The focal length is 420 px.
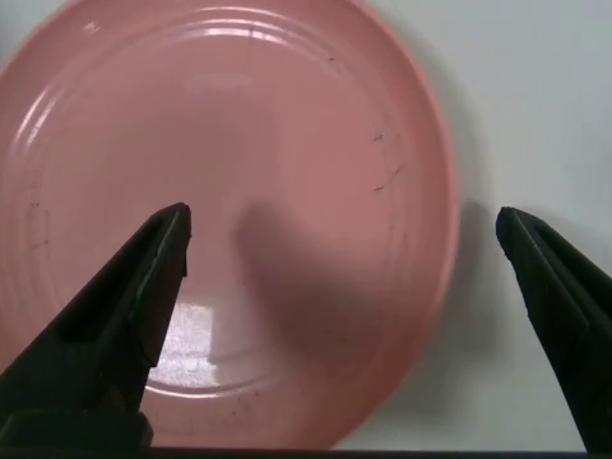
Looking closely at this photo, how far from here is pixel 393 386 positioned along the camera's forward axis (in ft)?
0.39

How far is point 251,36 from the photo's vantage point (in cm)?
15.4

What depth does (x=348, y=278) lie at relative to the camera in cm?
14.4

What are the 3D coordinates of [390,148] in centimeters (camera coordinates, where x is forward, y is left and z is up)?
(14.0, -2.9, 2.7)

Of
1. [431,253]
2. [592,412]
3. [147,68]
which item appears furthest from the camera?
[147,68]

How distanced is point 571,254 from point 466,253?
4.5 cm

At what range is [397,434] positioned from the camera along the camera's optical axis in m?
0.13

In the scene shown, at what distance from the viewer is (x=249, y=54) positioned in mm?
156

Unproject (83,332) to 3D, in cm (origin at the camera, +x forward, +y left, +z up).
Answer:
(8.1, 4.3, -2.0)

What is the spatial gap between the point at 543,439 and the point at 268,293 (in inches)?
3.96

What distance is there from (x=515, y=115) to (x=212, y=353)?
0.461 feet

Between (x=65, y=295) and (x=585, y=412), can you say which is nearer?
(x=585, y=412)

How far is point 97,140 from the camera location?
0.543ft

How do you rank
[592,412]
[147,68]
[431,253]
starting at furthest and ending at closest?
[147,68]
[431,253]
[592,412]

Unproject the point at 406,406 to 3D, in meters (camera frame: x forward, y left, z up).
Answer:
(0.136, -0.033, -0.059)

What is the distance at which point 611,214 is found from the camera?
0.452 ft

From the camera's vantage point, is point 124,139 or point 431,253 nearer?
point 431,253

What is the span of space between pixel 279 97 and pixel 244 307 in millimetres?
79

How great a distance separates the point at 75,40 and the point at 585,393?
0.645ft

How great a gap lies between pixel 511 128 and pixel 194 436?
156 millimetres

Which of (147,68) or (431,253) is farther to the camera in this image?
(147,68)

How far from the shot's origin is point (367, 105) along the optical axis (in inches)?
5.65

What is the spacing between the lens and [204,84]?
0.16 meters
